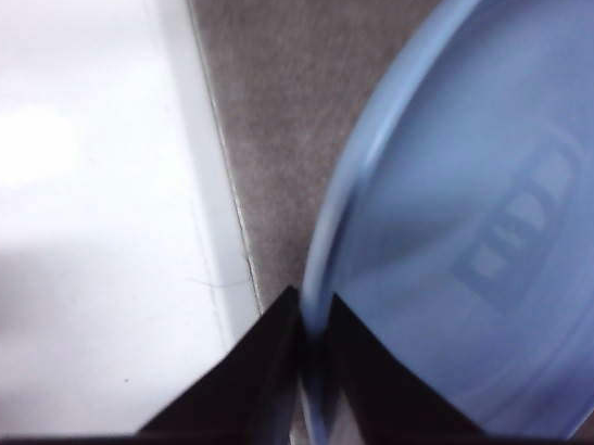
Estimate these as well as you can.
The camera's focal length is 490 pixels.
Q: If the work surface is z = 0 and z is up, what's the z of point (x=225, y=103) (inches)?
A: 0.0 inches
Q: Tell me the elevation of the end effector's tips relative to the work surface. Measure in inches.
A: 2.9 inches
